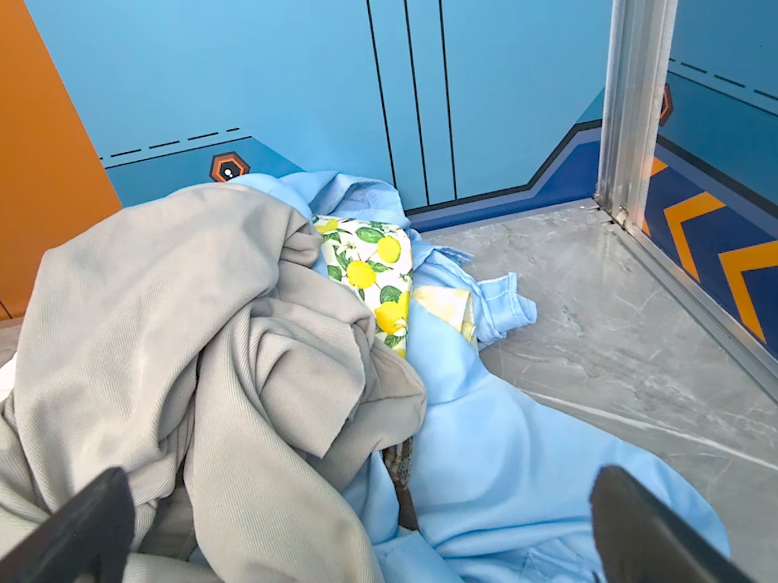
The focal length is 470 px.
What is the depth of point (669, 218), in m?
0.51
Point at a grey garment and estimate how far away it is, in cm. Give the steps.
Location: (199, 359)
Edges: (7, 399), (405, 439)
Size in the image = sqrt((405 - 7)**2 + (439 - 399)**2) = 400 px
Actual size ~ 20.3 cm
Depth = focal length * actual size / size in the image = 470 * 20.3 / 400 = 23.9 cm
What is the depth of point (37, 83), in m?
0.48
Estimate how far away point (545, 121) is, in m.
0.54
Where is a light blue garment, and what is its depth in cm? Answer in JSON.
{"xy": [489, 580], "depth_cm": 25.4}
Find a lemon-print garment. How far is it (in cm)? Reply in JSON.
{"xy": [365, 249], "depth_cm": 37.8}
